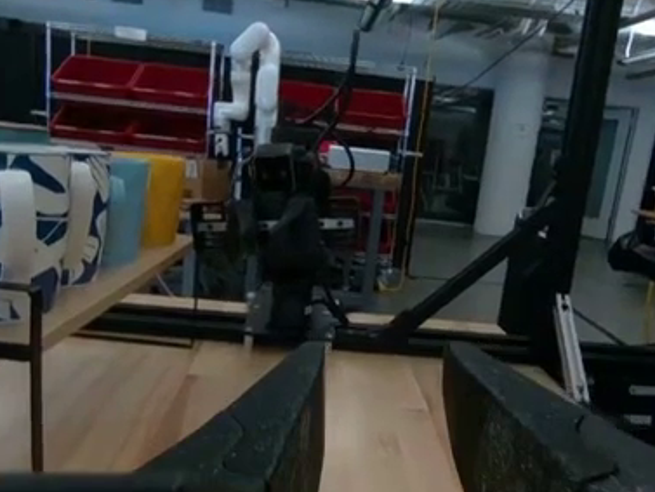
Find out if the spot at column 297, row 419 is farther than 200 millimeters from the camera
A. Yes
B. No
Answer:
B
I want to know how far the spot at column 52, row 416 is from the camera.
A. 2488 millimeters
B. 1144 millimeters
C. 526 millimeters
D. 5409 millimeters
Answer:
C
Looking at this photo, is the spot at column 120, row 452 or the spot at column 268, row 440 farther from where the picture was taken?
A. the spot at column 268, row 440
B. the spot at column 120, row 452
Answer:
B
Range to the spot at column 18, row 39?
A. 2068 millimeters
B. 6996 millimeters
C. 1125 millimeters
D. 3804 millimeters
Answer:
D
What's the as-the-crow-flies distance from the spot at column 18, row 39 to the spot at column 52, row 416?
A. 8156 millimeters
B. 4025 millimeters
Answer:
B
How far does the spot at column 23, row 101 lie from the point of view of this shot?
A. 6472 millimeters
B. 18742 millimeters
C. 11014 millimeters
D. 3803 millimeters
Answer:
D
